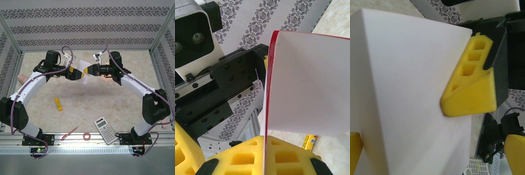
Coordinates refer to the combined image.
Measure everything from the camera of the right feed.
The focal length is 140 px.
From the viewpoint of this photo, the point at (x=444, y=40) is 9 centimeters away.
The distance separating the point at (x=444, y=40) and the point at (x=406, y=157) is roughly 7 centimeters.
The depth of the letter at (x=402, y=91) is 7 centimeters.
